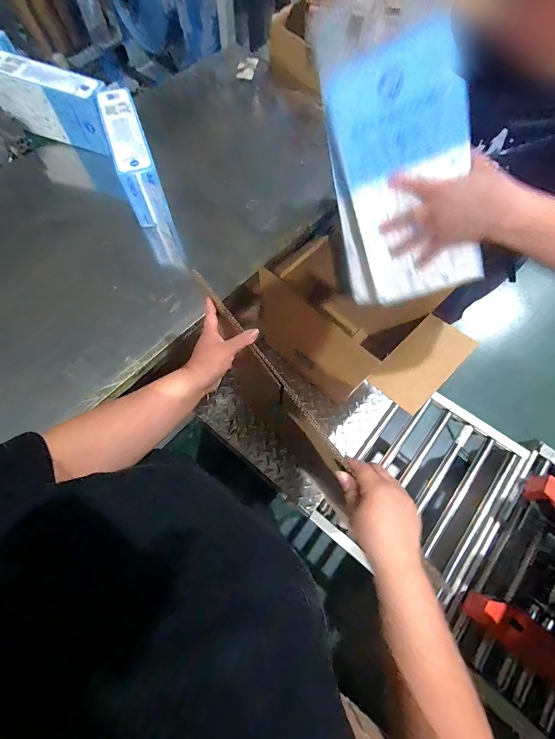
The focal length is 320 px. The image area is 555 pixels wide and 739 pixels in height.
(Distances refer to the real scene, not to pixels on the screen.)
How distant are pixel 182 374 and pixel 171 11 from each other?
2.07m

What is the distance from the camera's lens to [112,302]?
4.566 feet

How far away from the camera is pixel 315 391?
1059 mm

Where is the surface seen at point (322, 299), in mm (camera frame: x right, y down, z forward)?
(164, -256, 1179)

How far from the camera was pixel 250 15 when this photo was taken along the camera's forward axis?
1.44 m

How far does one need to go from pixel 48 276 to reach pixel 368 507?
1.29m

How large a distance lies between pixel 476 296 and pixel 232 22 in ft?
5.04

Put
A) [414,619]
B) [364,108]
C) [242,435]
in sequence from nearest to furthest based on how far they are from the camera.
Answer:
[414,619], [364,108], [242,435]

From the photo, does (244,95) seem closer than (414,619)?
No

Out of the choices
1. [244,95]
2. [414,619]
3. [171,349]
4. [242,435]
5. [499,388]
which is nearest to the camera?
[414,619]

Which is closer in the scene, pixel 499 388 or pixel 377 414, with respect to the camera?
pixel 377 414

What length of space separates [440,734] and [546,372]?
234.6cm

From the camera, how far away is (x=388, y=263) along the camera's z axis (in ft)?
1.66

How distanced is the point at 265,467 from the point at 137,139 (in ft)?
3.07

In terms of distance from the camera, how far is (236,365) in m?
1.06

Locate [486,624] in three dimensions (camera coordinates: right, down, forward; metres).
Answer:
(0.539, 0.658, 0.835)

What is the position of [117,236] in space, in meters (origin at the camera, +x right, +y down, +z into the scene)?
(-0.617, -0.515, 1.251)

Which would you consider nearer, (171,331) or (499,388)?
(171,331)

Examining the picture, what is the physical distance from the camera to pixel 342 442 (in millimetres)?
1035

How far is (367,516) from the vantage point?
15.23 inches

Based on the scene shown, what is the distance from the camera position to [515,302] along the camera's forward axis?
2146mm

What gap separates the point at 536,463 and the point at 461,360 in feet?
1.77

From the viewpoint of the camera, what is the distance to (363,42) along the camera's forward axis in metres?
0.41
